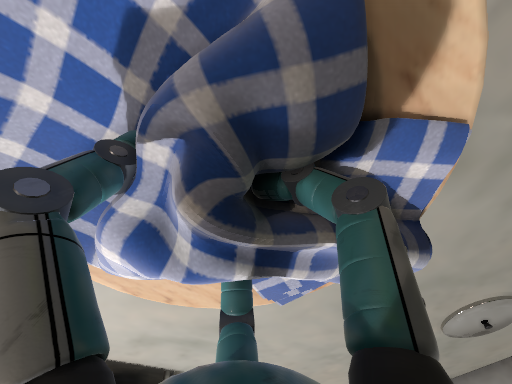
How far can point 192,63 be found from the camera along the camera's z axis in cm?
7.4

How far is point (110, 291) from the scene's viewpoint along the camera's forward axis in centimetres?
92.3

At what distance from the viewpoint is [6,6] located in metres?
0.083

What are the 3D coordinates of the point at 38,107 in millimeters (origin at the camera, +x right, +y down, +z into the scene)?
(-98, -38, 105)

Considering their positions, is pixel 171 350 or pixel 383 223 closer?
pixel 383 223

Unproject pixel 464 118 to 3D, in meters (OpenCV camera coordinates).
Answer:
(0.112, -0.040, 0.126)

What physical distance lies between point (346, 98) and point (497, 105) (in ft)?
2.582

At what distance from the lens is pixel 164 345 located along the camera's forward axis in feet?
3.972

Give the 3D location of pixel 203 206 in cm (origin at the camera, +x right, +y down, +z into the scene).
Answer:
(-1.8, 0.5, 8.2)

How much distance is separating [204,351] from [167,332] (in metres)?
0.280

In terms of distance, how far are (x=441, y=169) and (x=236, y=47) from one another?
134 millimetres

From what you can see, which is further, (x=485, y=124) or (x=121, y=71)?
(x=485, y=124)

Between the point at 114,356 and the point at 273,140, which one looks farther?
the point at 114,356

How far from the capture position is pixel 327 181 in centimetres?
9.1

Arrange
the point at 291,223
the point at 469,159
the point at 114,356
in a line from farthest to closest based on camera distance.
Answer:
1. the point at 114,356
2. the point at 469,159
3. the point at 291,223

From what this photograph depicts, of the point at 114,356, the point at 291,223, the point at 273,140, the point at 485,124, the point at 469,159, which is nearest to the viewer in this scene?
the point at 273,140

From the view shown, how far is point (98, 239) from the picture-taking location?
0.109 m

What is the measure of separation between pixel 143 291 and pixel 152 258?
118mm

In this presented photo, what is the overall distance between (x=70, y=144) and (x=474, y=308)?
65.64 inches

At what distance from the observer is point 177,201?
8.4 cm

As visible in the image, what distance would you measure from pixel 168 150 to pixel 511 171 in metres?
1.020

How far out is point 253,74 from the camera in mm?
72

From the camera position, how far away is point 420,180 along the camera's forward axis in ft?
0.459
